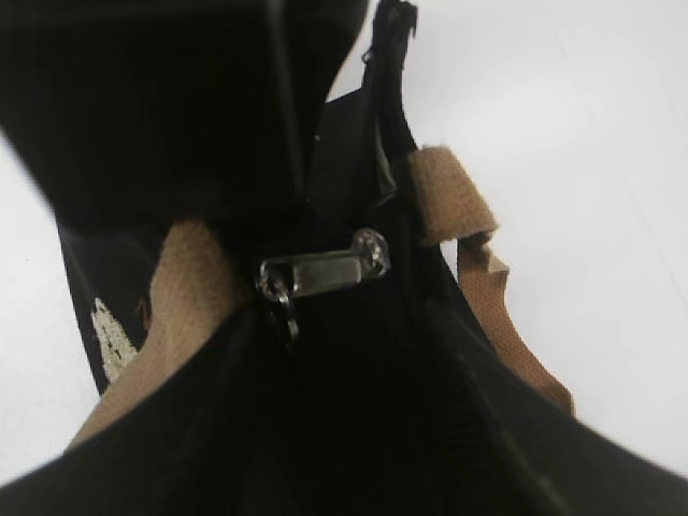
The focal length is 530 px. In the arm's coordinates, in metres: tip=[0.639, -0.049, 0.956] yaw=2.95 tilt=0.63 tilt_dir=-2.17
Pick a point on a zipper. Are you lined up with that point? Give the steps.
Zipper: at (321, 269)
Spot straight below the gripper: (341, 349)
Error right in the image: about -0.009 m
Error up in the image: about 0.018 m
Image right, in the arm's axes = (cos(yaw), sin(yaw)) = (cos(2.95), sin(2.95)) = (-0.982, 0.190)
Image up, in the arm's axes = (-sin(yaw), cos(yaw)) = (-0.190, -0.982)
Move = error right * image right + error up * image up = -0.009 * (-0.982, 0.190) + 0.018 * (-0.190, -0.982) = (0.005, -0.019) m
Target = tip + move = (0.639, -0.049) + (0.005, -0.019) = (0.644, -0.068) m
Distance to move = sqrt(0.005^2 + (-0.019)^2) = 0.01965 m
Lined up (within 0.02 m)? 0.01965 < 0.02, so yes
